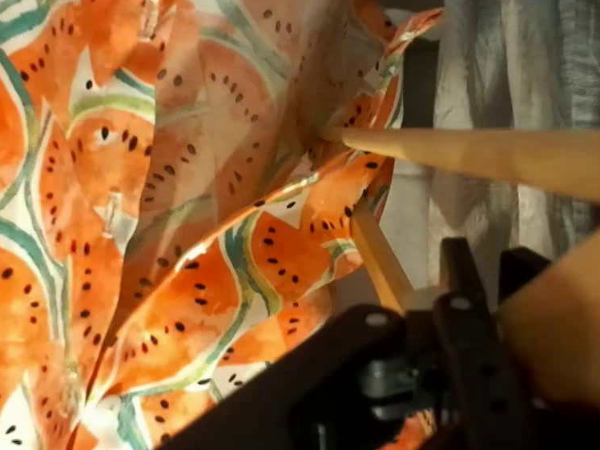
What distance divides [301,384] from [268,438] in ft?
0.039

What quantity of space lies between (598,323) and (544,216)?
0.741 feet

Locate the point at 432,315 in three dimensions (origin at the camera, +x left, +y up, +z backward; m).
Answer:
(-0.029, -0.020, -0.126)

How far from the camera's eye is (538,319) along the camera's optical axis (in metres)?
0.108

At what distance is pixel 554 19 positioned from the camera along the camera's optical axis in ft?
1.009

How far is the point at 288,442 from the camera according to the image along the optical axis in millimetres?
90

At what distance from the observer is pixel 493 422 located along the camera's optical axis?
80 mm

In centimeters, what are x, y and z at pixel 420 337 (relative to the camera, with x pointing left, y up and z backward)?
(-2.5, -2.4, -12.1)

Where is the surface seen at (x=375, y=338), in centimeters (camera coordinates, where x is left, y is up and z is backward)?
(-1.4, -2.2, -11.1)

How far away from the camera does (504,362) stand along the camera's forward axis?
0.094m

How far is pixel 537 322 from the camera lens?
0.108m

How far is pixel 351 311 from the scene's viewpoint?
0.402ft

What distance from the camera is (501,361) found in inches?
3.73

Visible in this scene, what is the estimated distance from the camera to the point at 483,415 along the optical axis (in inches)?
3.24
